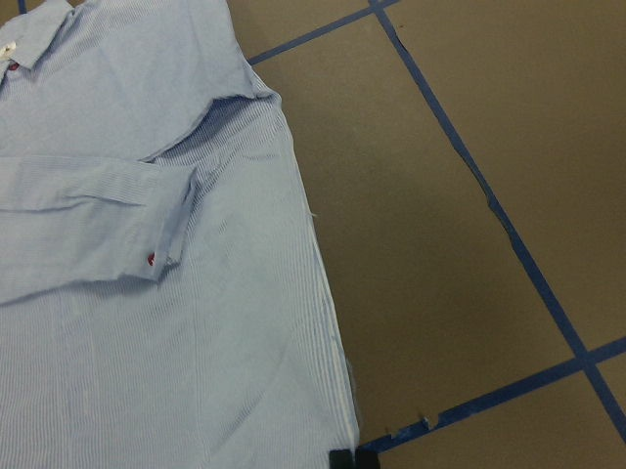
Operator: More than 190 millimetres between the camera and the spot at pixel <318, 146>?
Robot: yep
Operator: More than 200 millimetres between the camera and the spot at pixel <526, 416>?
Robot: yep
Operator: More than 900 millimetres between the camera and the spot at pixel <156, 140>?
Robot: nope
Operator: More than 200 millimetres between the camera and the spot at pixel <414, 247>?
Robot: yep
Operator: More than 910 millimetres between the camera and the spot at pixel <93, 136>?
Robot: nope
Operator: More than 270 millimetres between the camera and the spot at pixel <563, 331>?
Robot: yep
